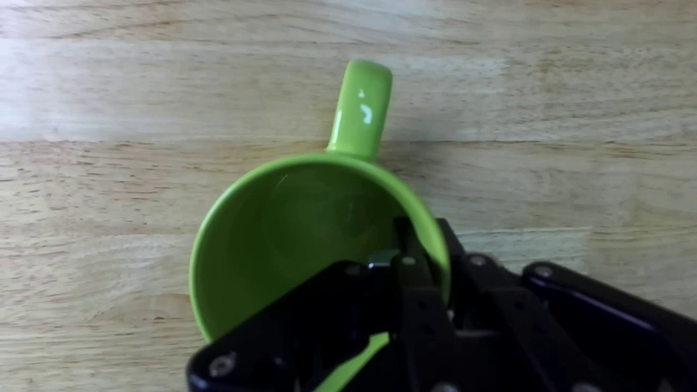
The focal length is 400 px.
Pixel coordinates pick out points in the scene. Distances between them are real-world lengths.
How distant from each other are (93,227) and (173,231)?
4.2 cm

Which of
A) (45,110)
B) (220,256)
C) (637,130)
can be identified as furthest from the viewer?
(637,130)

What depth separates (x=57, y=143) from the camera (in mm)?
209

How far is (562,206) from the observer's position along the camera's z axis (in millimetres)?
235

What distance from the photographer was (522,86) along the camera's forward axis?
219 mm

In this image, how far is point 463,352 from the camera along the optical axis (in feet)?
0.262

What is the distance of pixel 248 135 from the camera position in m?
0.215

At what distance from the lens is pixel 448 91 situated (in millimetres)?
217

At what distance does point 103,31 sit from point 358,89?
0.453 feet

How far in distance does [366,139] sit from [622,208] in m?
0.175

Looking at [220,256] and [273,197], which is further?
[273,197]

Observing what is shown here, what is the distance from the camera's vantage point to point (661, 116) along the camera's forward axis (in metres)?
0.228

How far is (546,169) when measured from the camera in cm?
23.0

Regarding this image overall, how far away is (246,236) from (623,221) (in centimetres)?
21.9

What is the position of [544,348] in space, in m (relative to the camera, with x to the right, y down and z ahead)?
(0.040, 0.031, 0.082)

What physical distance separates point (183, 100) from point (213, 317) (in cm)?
11.9

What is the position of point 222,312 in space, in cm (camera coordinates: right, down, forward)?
(-5.0, 4.4, 15.5)

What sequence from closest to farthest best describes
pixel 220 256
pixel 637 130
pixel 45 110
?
1. pixel 220 256
2. pixel 45 110
3. pixel 637 130

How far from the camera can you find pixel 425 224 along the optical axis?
140mm

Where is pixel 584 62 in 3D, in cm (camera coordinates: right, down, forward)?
(12.8, -7.4, 21.9)

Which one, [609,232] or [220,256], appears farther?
[609,232]

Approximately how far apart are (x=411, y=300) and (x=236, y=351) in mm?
43

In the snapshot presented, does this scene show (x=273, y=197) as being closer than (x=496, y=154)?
Yes
